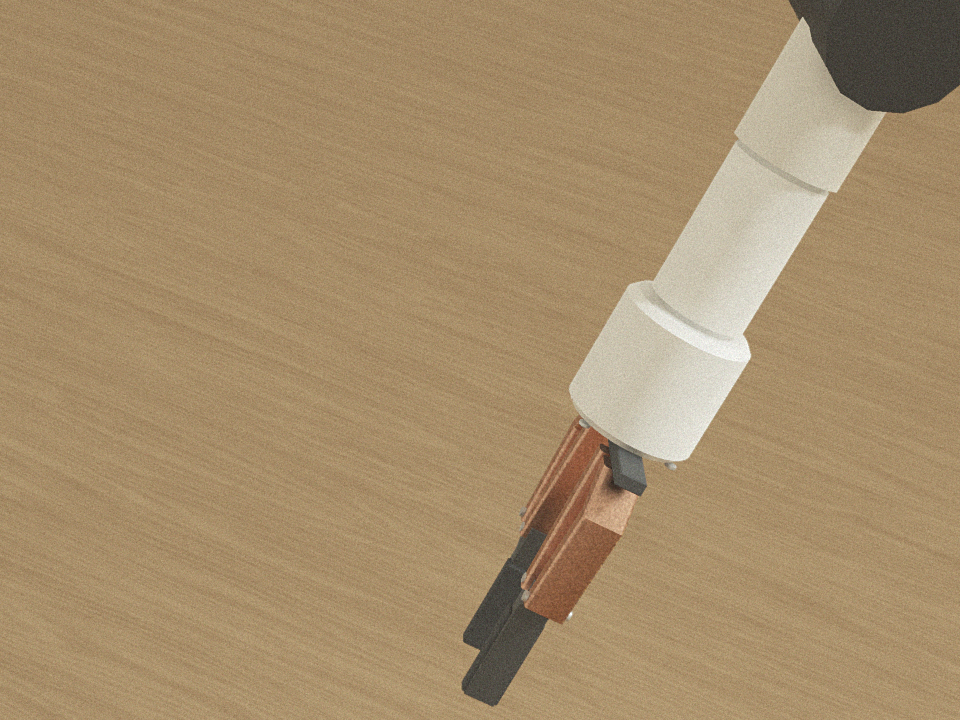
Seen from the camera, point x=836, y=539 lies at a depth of 3.00 m.
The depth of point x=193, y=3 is 4.39 m.
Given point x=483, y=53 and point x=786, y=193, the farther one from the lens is point x=483, y=53.
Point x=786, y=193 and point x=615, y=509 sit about 0.14 m from each other.
